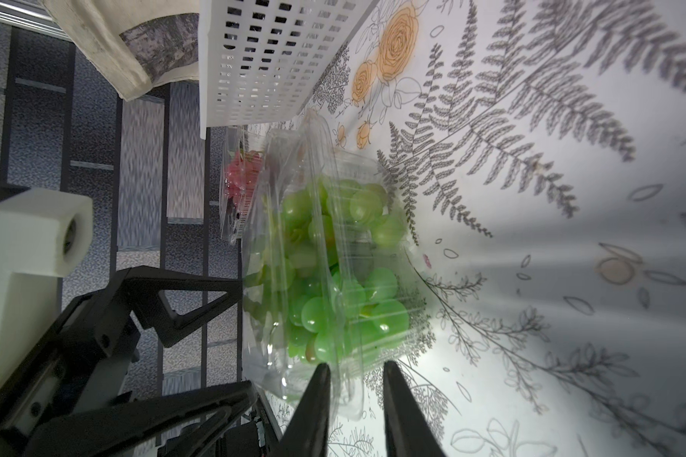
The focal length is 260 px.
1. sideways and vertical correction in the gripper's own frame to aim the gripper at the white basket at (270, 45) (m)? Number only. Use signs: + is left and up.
[+0.064, +0.118]
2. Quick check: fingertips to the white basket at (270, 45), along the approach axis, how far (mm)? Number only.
165
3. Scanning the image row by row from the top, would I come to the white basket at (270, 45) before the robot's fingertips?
yes
